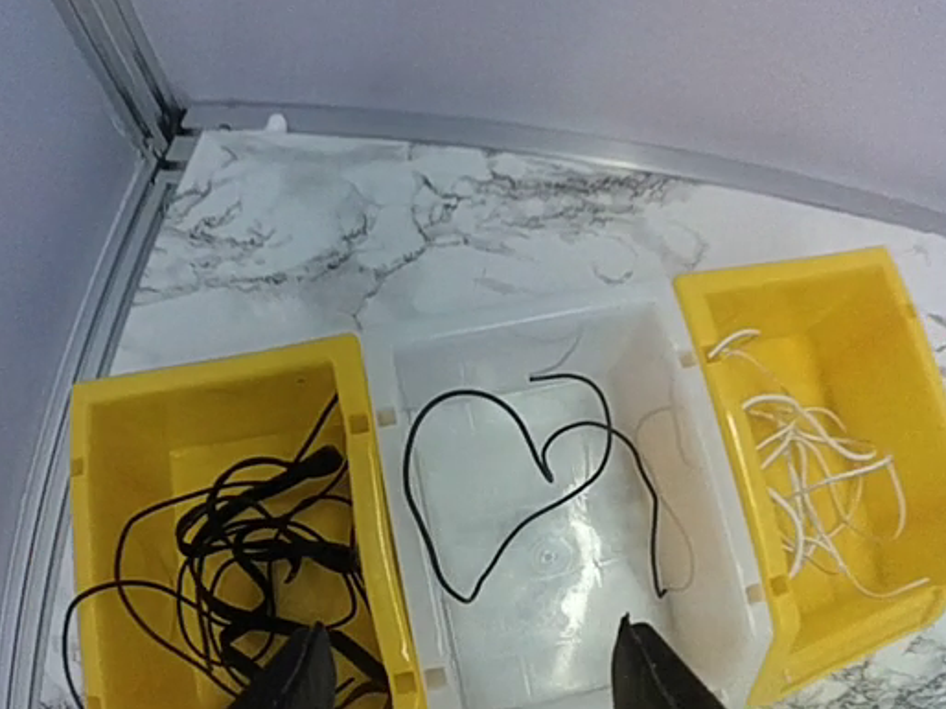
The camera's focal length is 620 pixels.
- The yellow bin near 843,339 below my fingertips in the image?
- No.
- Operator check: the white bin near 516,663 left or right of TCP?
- Right.
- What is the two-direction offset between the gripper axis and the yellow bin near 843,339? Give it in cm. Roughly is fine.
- Right: 19 centimeters / down: 3 centimeters.
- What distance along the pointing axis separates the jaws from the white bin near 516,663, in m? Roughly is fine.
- 0.10 meters.
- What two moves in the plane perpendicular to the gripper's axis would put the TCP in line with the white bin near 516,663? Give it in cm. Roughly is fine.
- Right: 2 centimeters / down: 15 centimeters.
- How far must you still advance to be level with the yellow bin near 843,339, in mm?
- 188 millimeters.
